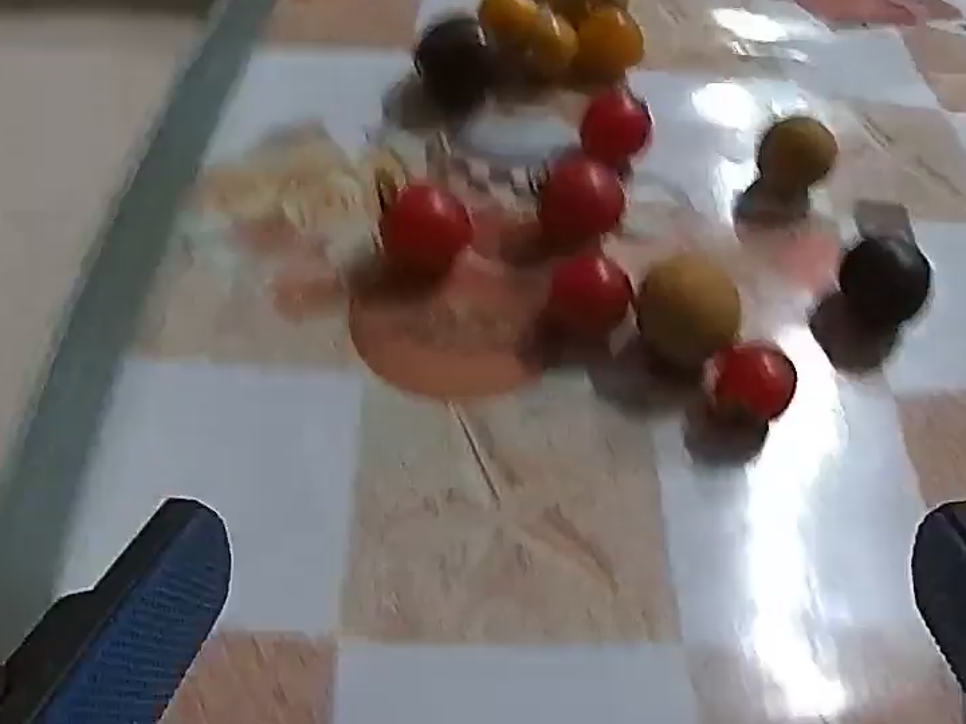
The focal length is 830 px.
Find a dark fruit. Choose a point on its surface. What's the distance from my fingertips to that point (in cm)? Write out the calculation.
Where the fingertips would meet: at (568, 484), depth ~ 13.1 cm
Dark fruit: at (452, 56), depth ~ 23.5 cm
Forward = object depth - fingertip depth = 23.5 - 13.1 = 10.4 cm
Right of the fingertips ~ -3.4 cm
Down from the fingertips ~ -9.7 cm
Total distance = sqrt(forward**2 + right**2 + down**2) = sqrt(10.4**2 + (-3.4)**2 + (-9.7)**2) = 14.6 cm
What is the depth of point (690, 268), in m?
0.189
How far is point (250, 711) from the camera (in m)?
0.127
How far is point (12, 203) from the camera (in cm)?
19.0
